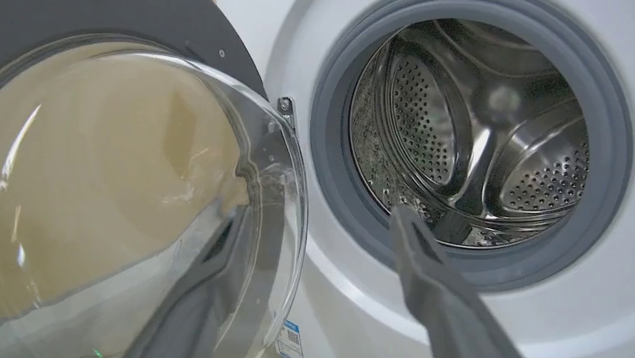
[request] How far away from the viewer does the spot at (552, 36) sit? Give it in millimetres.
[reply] 289 mm.
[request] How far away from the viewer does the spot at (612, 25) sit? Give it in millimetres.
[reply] 266 mm.
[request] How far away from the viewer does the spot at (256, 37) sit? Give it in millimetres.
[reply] 471 mm.
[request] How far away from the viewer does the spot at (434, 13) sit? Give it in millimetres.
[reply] 340 mm.
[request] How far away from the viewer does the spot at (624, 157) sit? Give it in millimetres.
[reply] 284 mm.
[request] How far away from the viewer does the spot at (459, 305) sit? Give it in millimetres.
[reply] 74 mm.
